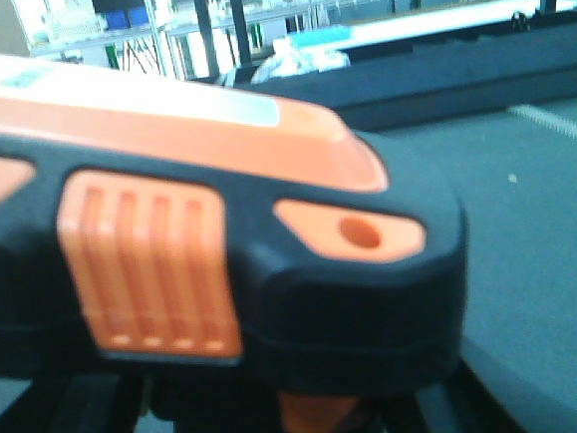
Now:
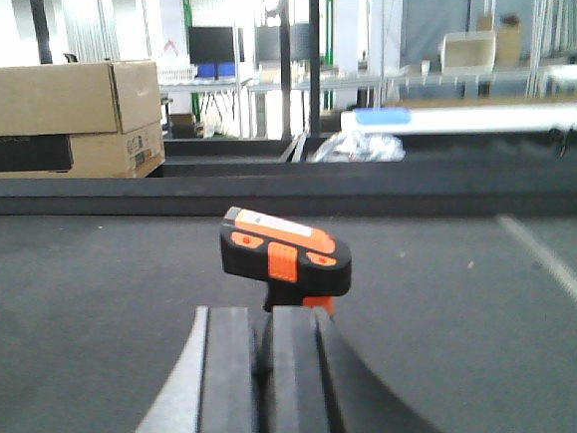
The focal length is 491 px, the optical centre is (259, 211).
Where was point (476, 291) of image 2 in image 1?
[545, 219]
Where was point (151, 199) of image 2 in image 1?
hidden
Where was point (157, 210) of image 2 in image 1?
hidden
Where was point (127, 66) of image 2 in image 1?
out of view
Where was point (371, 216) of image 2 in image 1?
hidden
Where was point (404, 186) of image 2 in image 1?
[380, 86]
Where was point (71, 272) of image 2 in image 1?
out of view
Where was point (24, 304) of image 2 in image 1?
out of view
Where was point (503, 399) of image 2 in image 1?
out of view
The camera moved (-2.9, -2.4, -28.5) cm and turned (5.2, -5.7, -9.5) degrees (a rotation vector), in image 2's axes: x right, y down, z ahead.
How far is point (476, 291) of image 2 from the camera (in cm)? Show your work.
Same point in image 1: (545, 219)
Lens distortion: small
Corrected for the turn = (545, 219) rotated by (-5.2, 5.7, 9.5) degrees = (608, 321)
Shift in x = 608 - 476 = 132 px
Pixels from centre = 608 - 259 = 349 px
Depth = (focal length × move right - pixels from centre × move ahead) / shift = (491 × (-2.9) - 349 × (-28.5)) / 132 = (-1423.9 - (-9946.5)) / 132 = 8522.6 / 132 = 64.6 cm
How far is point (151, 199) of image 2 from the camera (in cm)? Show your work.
Same point in image 1: hidden, so can't triangulate
Estimated depth ≈ 99.2 cm
